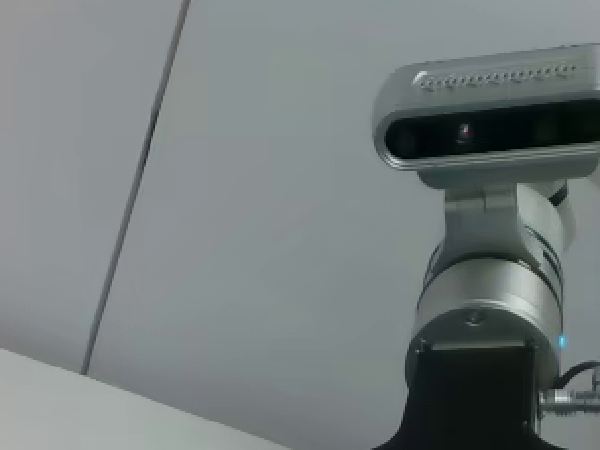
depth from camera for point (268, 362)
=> Its depth is about 89.4 cm.
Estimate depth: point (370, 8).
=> 86.4 cm or so.
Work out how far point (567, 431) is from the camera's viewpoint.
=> It's roughly 86.5 cm from the lens.
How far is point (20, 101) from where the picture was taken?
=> 90.9 cm, roughly.
